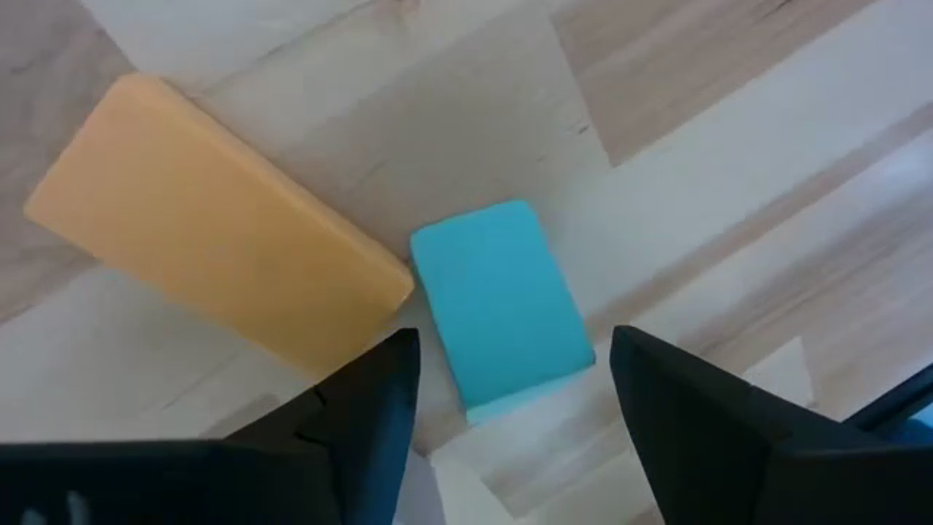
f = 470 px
If the pale orange block at (161, 194) were nudged toward the picture's centre line, which way would it travel, right or left? Answer: Right
Before grasping, the arm should get the pale orange block at (161, 194) into the image centre. Should the camera yaw left or right? Answer: Left
